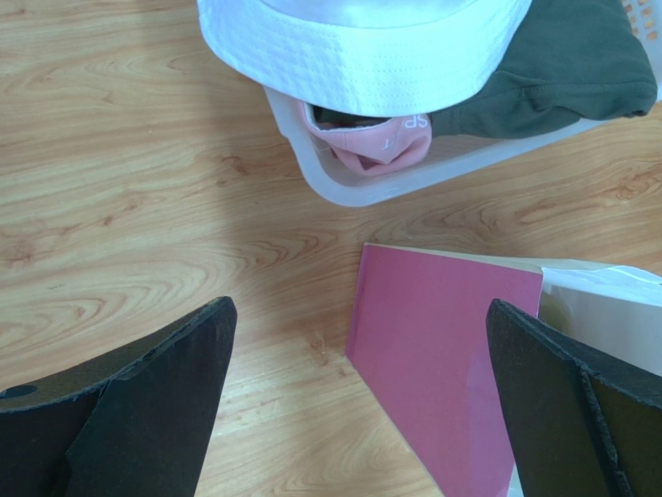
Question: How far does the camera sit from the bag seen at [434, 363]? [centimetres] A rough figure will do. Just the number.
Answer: 23

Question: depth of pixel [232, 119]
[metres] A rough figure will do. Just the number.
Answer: 0.40

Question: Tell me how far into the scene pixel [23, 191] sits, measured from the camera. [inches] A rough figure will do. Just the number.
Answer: 15

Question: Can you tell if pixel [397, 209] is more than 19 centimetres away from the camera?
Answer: Yes.

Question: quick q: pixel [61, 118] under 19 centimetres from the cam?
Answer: No.

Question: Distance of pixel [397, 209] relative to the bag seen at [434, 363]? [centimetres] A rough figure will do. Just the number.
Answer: 22

